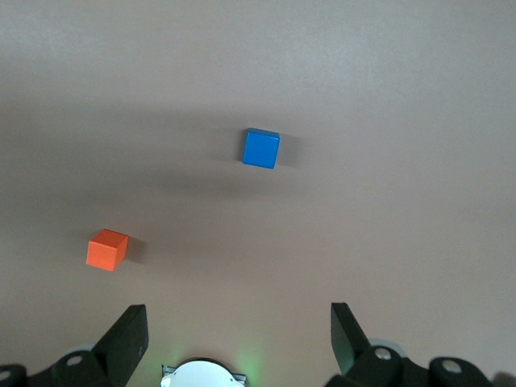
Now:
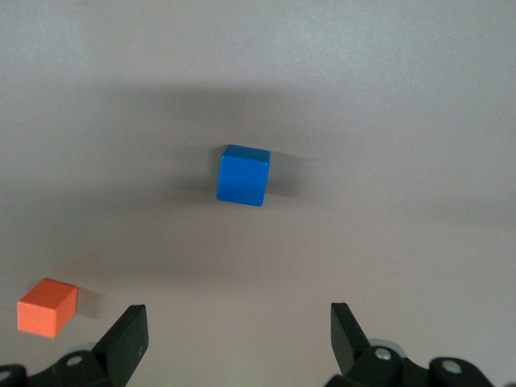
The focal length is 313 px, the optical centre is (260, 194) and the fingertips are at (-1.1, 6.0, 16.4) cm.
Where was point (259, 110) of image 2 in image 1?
[272, 105]
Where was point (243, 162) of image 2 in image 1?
[261, 137]
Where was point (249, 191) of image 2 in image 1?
[265, 158]
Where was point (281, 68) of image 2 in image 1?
[289, 76]
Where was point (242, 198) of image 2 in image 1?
[259, 163]
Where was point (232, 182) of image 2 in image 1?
[253, 152]
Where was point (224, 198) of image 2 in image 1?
[247, 162]
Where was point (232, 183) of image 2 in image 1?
[253, 152]
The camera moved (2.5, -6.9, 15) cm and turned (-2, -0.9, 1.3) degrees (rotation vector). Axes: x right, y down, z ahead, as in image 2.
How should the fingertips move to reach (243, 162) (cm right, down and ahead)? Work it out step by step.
Match in image 1: (261, 137)
Lens distortion: small
Corrected for the turn = (261, 137) rotated by (2, 0.9, -1.3) degrees = (265, 126)
Shift in y = 126 - 162 = -36 px
Pixels from centre = 126 - 194 = -68 px
Depth = (focal length * move down - pixels from centre * move ahead) / shift = (313 * (-6.9) - (-68) * 15) / (-36) = (-2159.7 - (-1020)) / (-36) = -1139.7 / (-36) = 31.7 cm
Right of the camera = (x - centre x) * depth / focal length = (243 - 260) * 31.7 / 313 = -1.7 cm
Down from the camera = (y - centre y) * depth / focal length = (162 - 194) * 31.7 / 313 = -3.2 cm
Offset = (right, down, depth) - fingertips = (-1.7, -3.2, 31.7) - (-1.1, 6.0, 16.4) = (-0.6, -9.2, 15.3) cm
Would closing now pinch that exact spot? no
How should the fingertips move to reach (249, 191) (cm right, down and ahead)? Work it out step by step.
Match in image 1: (265, 158)
Lens distortion: small
Corrected for the turn = (265, 158) rotated by (2, 0.9, -1.3) degrees = (269, 147)
Shift in y = 147 - 191 = -44 px
Pixels from centre = 147 - 194 = -47 px
Depth = (focal length * move down - pixels from centre * move ahead) / shift = (313 * (-6.9) - (-47) * 15) / (-44) = (-2159.7 - (-705)) / (-44) = -1454.7 / (-44) = 33.1 cm
Right of the camera = (x - centre x) * depth / focal length = (249 - 260) * 33.1 / 313 = -1.2 cm
Down from the camera = (y - centre y) * depth / focal length = (191 - 194) * 33.1 / 313 = -0.3 cm
Offset = (right, down, depth) - fingertips = (-1.2, -0.3, 33.1) - (-1.1, 6.0, 16.4) = (-0.1, -6.3, 16.7) cm
Would closing now pinch that exact spot? no
